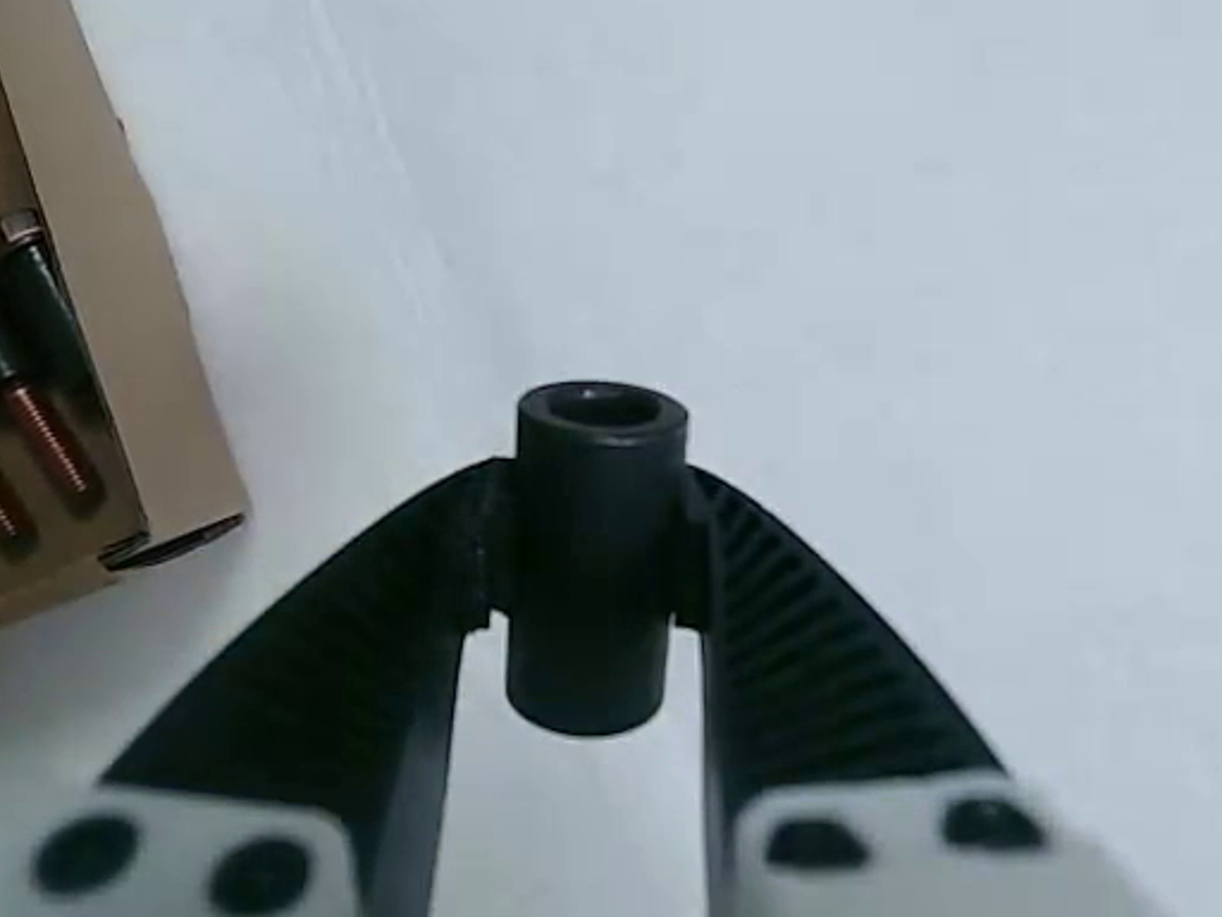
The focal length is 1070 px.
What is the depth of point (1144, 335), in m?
0.248
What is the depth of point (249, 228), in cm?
25.9
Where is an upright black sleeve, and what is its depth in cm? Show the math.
Position in the image: (597, 545)
Edges: (602, 733), (617, 382)
Apparent size = √((617 - 602)² + (733 - 382)²) = 351 px
Physical size ≈ 4.4 cm
Distance = focal length · physical size / apparent size = 1070 · 4.4 / 351 = 13.4 cm
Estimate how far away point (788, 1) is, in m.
0.254
